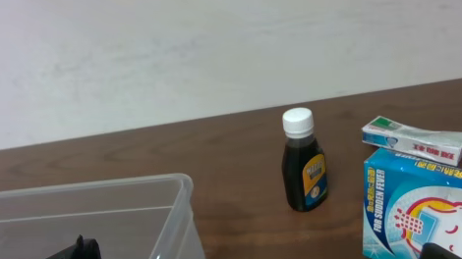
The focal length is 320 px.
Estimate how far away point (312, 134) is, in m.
0.318
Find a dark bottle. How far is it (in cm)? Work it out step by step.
Pixel: (304, 166)
Opposite edges: (283, 160), (324, 157)
Size in pixels = √((324 − 283)² + (160 − 157)²) = 41 px
Actual size ≈ 4.4 cm
Depth = focal length × actual size ÷ size in pixels = 320 × 4.4 ÷ 41 = 34.3 cm
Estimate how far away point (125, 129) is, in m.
0.658
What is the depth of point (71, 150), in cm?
62.6
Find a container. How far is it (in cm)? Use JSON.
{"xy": [11, 227], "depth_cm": 33.0}
